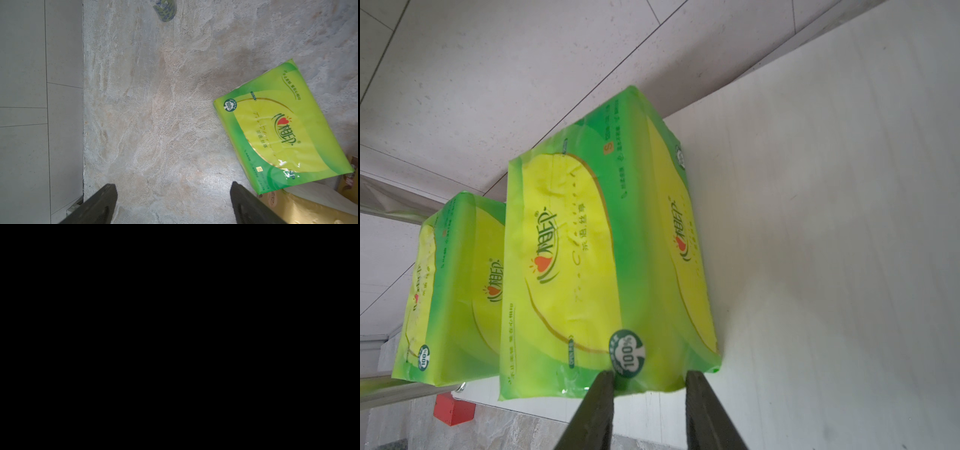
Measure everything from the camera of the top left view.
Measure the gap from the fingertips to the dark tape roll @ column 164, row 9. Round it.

Approx. 26cm.

